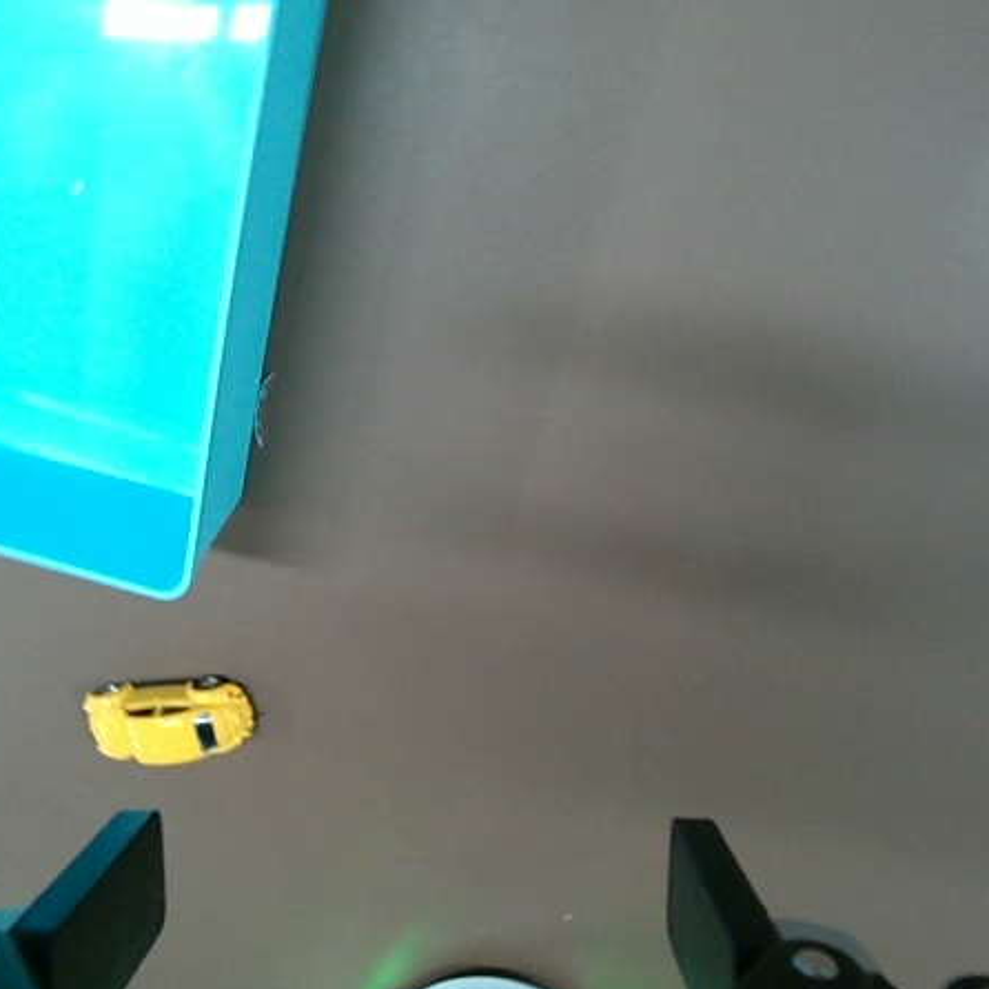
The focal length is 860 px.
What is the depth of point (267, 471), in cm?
49.2
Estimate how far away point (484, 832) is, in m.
0.58
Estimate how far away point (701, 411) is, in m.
0.46
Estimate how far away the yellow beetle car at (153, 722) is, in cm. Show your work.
True size ≈ 10.6 cm
Opposite edges: (91, 727), (254, 715)
Size in pixels = √((254 − 91)² + (727 − 715)²) = 163 px
Distance from the camera = focal length × true size ÷ size in pixels = 860 × 10.6 ÷ 163 = 55.9 cm
